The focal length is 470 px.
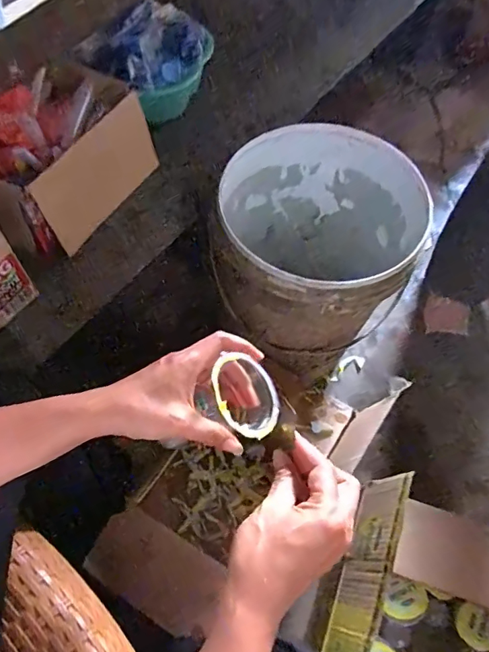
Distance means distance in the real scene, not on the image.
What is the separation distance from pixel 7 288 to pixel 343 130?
0.559 meters

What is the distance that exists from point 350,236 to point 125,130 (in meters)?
0.427

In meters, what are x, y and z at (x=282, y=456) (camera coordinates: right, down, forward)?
(0.030, 0.107, 0.369)

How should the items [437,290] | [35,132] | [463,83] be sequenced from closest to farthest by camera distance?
[35,132]
[437,290]
[463,83]

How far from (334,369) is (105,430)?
0.668 meters

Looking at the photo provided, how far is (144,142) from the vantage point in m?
0.752

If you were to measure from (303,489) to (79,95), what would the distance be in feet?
2.155

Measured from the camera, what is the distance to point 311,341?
2.509 ft

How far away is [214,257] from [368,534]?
1.491 feet

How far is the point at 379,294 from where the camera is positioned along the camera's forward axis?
666 millimetres

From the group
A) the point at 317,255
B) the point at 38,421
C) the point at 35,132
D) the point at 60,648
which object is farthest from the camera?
the point at 317,255

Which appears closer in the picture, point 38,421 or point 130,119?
point 38,421

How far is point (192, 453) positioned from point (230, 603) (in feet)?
1.863

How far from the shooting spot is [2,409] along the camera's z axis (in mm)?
351

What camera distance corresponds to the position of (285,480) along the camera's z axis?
345 millimetres

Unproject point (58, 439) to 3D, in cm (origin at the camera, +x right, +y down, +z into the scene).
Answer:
(-15.2, 9.3, 35.5)

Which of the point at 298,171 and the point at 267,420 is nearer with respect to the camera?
the point at 267,420

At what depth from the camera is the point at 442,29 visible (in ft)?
4.448

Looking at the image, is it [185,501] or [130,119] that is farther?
[185,501]

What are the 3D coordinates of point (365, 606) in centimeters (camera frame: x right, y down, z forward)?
(15.4, 35.9, 56.8)

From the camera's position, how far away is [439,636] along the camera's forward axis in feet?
2.101

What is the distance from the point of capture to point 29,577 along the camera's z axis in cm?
44.7

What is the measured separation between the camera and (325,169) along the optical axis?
0.845 metres
